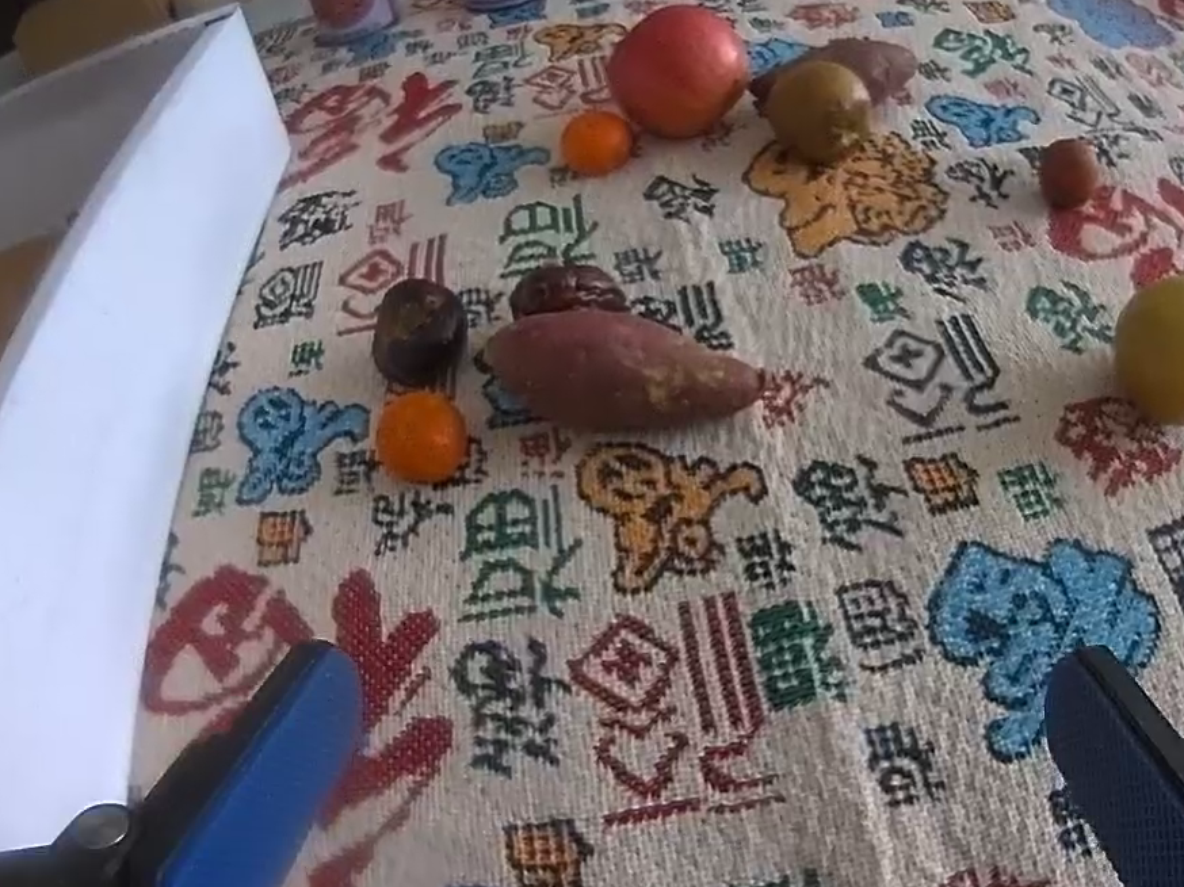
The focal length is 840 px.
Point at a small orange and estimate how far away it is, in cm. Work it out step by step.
Location: (417, 428)
Edge pixels: (421, 390), (421, 482)
Span in the image = 482 − 390 = 92 px
Physical span ≈ 3.1 cm
Distance = focal length × physical span / span in the image = 840 × 3.1 / 92 = 28.3 cm
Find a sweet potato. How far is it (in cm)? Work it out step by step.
Location: (583, 367)
Edge pixels: (493, 371), (760, 371)
Span in the image = 760 − 493 = 267 px
Physical span ≈ 9.0 cm
Distance = focal length × physical span / span in the image = 840 × 9.0 / 267 = 28.3 cm
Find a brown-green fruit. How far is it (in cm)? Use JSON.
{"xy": [816, 104], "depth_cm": 36.0}
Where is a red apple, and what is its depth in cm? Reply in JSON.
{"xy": [680, 68], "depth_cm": 36.8}
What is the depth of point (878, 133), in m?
0.402
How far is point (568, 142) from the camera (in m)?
0.383
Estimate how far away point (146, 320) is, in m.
0.274
